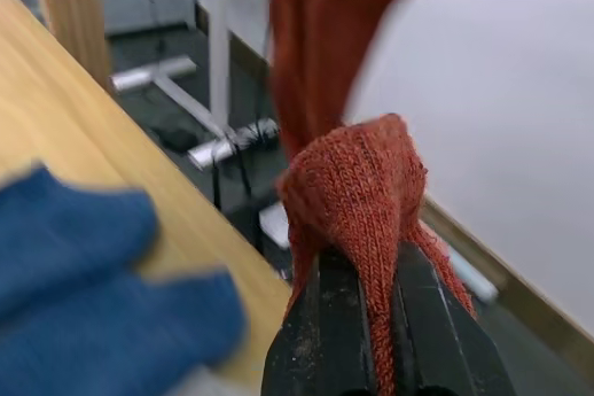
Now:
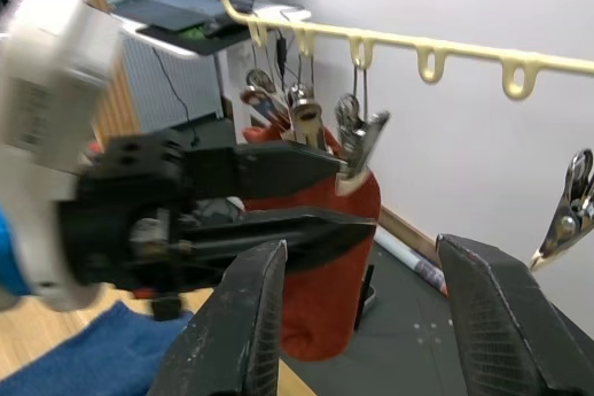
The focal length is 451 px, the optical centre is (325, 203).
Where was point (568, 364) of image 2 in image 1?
on the gripper
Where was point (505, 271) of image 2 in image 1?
on the gripper
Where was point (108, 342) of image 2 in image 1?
[20, 216]
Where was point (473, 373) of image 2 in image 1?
on the gripper
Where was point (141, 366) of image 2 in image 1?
[65, 252]
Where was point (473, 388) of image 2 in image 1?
on the gripper
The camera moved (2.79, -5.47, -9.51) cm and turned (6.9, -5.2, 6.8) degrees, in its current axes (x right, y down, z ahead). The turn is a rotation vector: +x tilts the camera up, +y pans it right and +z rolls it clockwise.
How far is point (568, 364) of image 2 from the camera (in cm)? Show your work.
Match in image 1: it moves with the camera, so can't triangulate
Depth ≈ 6.1 cm
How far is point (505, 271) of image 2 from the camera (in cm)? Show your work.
Match in image 1: it moves with the camera, so can't triangulate
Depth ≈ 7.7 cm
